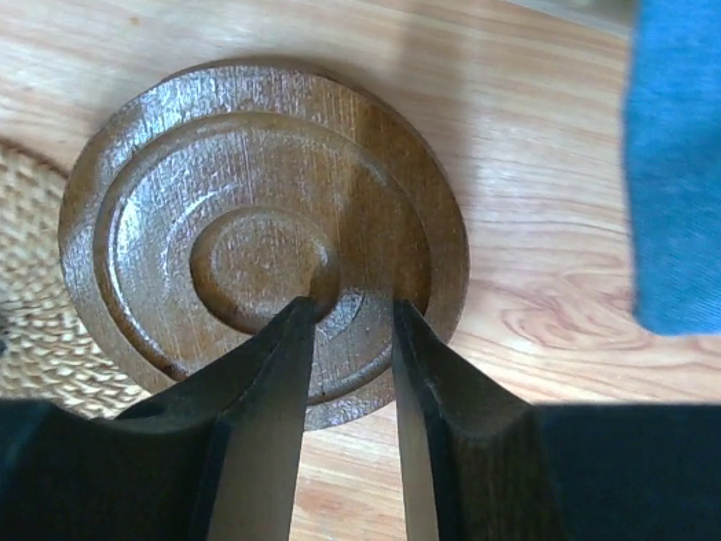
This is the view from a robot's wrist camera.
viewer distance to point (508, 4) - 122 mm.
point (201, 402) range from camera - 79 mm.
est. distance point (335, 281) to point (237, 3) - 74 mm.
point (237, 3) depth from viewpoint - 127 mm.
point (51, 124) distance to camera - 145 mm.
